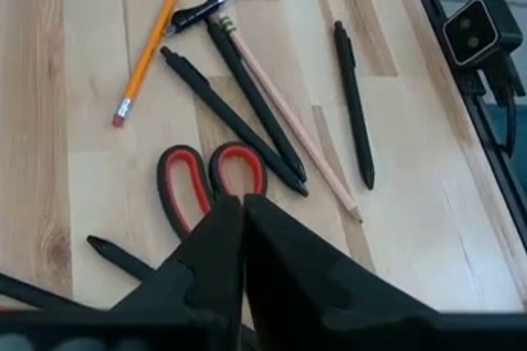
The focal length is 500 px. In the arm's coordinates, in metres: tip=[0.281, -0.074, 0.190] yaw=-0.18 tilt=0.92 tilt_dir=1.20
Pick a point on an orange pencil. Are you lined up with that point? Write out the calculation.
Orange pencil: at (135, 81)
Where the gripper would land, going straight down: (138, 344)
Offset right in the image ≈ -0.016 m
Offset up in the image ≈ 0.165 m
Image right, in the arm's axes = (cos(yaw), sin(yaw)) = (cos(-0.18), sin(-0.18)) = (0.984, -0.179)
Image up, in the arm's axes = (-sin(yaw), cos(yaw)) = (0.179, 0.984)
Move = offset right × image right + offset up × image up = -0.016 × (0.984, -0.179) + 0.165 × (0.179, 0.984) = (0.014, 0.165) m
New position = tip + move = (0.281, -0.074) + (0.014, 0.165) = (0.295, 0.091) m
Distance to move = √(0.014² + 0.165²) = 0.166 m
Lined up (within 0.02 m)? 0.166 ≥ 0.02, so no
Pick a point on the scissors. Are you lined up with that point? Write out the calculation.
Scissors: at (245, 154)
Where the gripper would land, going straight down: (138, 344)
Offset right in the image ≈ 0.063 m
Offset up in the image ≈ 0.120 m
Image right, in the arm's axes = (cos(yaw), sin(yaw)) = (cos(-0.18), sin(-0.18)) = (0.984, -0.179)
Image up, in the arm's axes = (-sin(yaw), cos(yaw)) = (0.179, 0.984)
Move = offset right × image right + offset up × image up = 0.063 × (0.984, -0.179) + 0.120 × (0.179, 0.984) = (0.083, 0.107) m
New position = tip + move = (0.281, -0.074) + (0.083, 0.107) = (0.364, 0.033) m
Distance to move = √(0.083² + 0.107²) = 0.135 m
Lined up (within 0.02 m)? 0.135 ≥ 0.02, so no
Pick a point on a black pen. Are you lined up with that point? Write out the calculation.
Black pen: at (179, 64)
Where the gripper would land, going straight down: (138, 344)
Offset right in the image ≈ 0.014 m
Offset up in the image ≈ 0.184 m
Image right, in the arm's axes = (cos(yaw), sin(yaw)) = (cos(-0.18), sin(-0.18)) = (0.984, -0.179)
Image up, in the arm's axes = (-sin(yaw), cos(yaw)) = (0.179, 0.984)
Move = offset right × image right + offset up × image up = 0.014 × (0.984, -0.179) + 0.184 × (0.179, 0.984) = (0.047, 0.179) m
New position = tip + move = (0.281, -0.074) + (0.047, 0.179) = (0.328, 0.105) m
Distance to move = √(0.047² + 0.179²) = 0.185 m
Lined up (within 0.02 m)? 0.185 ≥ 0.02, so no
